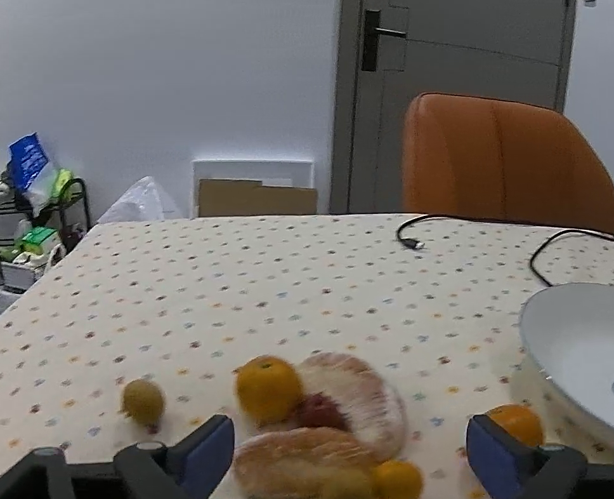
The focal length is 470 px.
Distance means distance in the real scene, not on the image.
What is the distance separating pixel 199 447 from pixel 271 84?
167.4cm

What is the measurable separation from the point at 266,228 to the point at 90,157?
1508 millimetres

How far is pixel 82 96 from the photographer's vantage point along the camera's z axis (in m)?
1.655

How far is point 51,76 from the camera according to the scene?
161.6 cm

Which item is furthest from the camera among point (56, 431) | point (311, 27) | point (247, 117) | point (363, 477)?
point (247, 117)

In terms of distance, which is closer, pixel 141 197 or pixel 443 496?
pixel 443 496

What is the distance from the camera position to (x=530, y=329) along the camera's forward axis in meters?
0.289

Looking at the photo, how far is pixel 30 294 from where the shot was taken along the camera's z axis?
39.4cm

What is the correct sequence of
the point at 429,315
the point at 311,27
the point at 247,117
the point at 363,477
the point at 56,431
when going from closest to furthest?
the point at 363,477 → the point at 56,431 → the point at 429,315 → the point at 311,27 → the point at 247,117

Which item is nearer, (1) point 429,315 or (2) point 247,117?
(1) point 429,315

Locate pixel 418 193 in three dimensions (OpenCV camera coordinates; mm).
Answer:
(147, -77, 615)

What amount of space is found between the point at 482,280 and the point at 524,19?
154.6 centimetres

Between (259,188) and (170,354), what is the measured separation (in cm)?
144.6

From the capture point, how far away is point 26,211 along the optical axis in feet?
5.426

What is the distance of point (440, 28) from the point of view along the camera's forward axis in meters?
1.539

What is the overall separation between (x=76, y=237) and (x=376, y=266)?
1652mm

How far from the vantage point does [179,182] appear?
1790 millimetres

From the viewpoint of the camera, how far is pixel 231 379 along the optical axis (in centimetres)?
29.3

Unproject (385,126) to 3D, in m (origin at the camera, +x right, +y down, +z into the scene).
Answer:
(0.283, -0.458, 1.690)

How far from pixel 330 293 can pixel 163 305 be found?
0.466 feet

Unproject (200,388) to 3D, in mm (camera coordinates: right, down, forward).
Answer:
(-69, 86, 285)

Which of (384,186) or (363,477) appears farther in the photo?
(384,186)

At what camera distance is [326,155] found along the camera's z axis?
5.732ft
